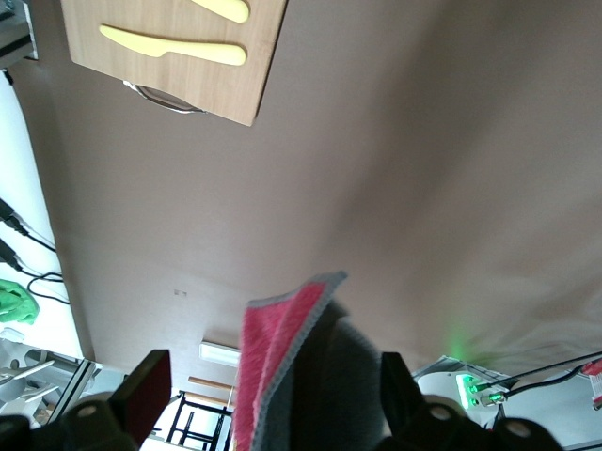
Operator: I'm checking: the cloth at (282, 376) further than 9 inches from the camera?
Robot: no
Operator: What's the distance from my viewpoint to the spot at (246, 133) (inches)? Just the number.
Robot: 20.2
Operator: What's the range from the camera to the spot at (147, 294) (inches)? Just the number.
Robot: 35.1
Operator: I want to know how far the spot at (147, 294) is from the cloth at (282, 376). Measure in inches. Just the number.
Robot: 33.6
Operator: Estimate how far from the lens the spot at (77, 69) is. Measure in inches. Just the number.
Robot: 18.9
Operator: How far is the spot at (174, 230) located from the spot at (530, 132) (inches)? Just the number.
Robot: 23.5
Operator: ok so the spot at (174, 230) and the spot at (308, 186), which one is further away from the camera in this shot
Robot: spot at (174, 230)
